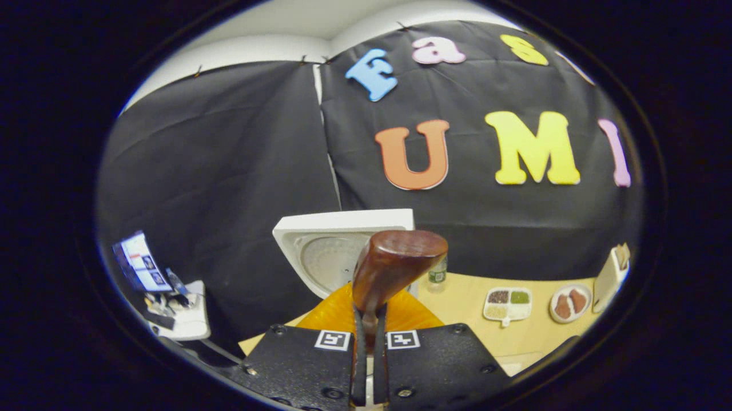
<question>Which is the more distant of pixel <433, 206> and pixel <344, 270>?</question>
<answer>Pixel <433, 206></answer>
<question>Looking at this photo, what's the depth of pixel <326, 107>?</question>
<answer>79.3 cm</answer>
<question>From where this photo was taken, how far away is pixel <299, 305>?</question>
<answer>99.0 cm</answer>
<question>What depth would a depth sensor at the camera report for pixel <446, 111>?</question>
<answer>57.5 cm</answer>
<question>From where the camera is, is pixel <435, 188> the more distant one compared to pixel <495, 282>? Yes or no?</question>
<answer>Yes</answer>
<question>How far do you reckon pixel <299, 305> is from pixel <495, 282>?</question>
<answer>111.6 cm</answer>
